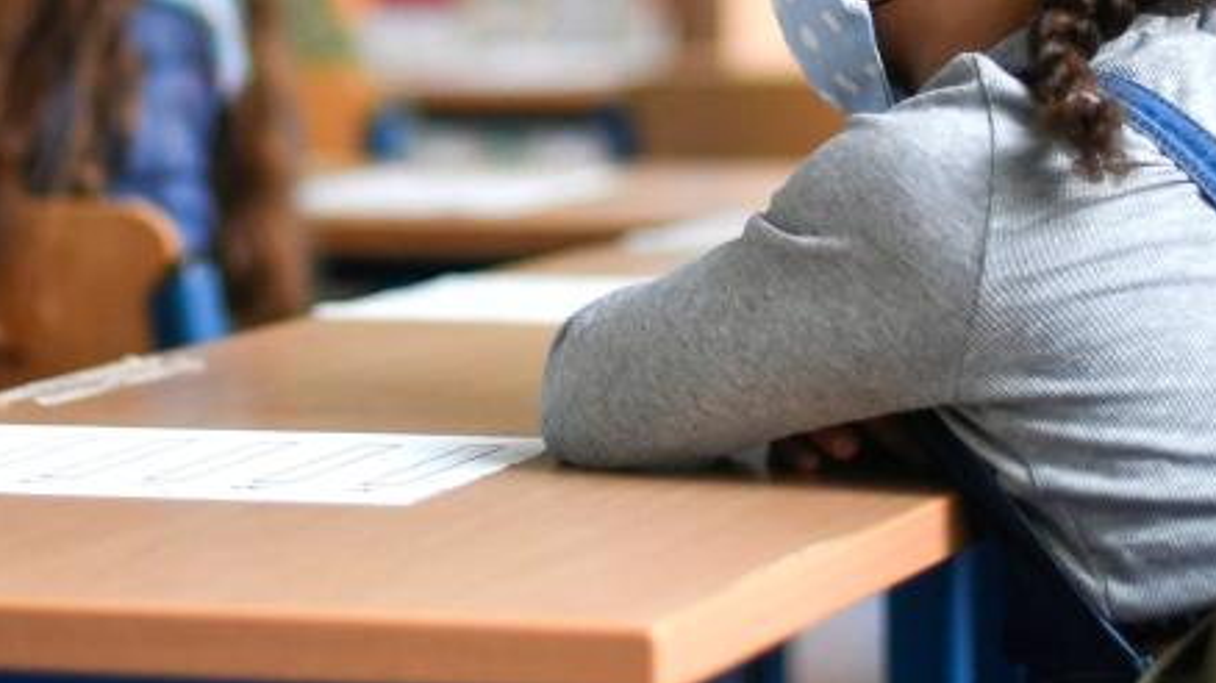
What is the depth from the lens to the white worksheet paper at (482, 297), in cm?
224.9
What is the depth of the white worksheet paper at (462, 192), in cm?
333.0
